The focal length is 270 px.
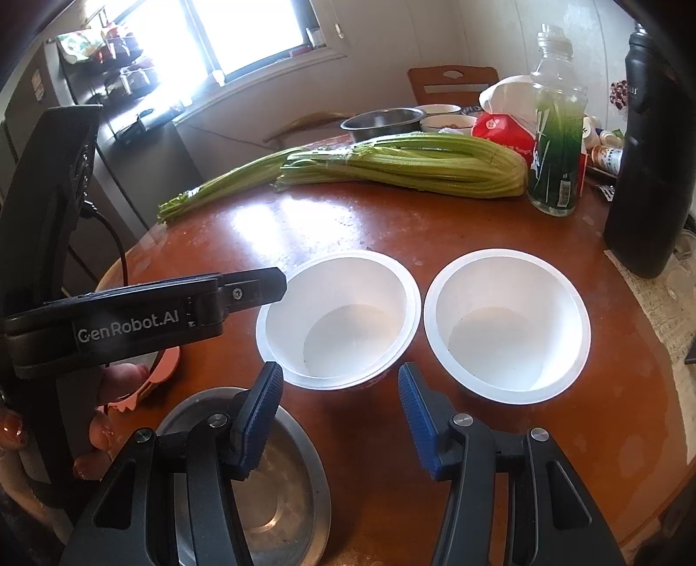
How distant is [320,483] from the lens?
11.1 cm

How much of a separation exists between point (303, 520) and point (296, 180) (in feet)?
1.526

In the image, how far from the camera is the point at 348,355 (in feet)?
0.652

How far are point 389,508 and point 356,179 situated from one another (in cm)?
40.4

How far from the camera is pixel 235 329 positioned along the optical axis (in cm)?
25.6

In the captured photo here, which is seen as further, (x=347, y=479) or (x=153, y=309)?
(x=347, y=479)

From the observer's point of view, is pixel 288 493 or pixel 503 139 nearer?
pixel 288 493

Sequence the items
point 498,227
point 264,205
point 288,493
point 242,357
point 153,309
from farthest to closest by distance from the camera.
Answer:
point 264,205 → point 498,227 → point 242,357 → point 288,493 → point 153,309

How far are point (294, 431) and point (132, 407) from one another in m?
0.181

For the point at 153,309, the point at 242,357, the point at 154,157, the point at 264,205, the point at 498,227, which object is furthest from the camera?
the point at 154,157

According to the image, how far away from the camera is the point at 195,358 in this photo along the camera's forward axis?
24.5 centimetres

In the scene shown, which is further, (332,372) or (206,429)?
(332,372)

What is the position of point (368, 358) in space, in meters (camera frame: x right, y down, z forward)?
(0.018, 0.044, 0.192)

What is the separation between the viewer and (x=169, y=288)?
6.9 cm

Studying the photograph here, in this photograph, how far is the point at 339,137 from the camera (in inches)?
23.58

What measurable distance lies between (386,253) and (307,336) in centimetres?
11.8

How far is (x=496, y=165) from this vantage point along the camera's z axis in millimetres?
249

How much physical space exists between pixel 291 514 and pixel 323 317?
15.8cm

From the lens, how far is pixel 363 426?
167mm

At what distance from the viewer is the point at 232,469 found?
63 mm

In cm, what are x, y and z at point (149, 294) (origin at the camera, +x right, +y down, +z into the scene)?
(-5.7, -0.1, 6.4)

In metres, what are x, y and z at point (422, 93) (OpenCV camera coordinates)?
(0.323, -0.836, 0.827)

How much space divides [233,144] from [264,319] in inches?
53.35
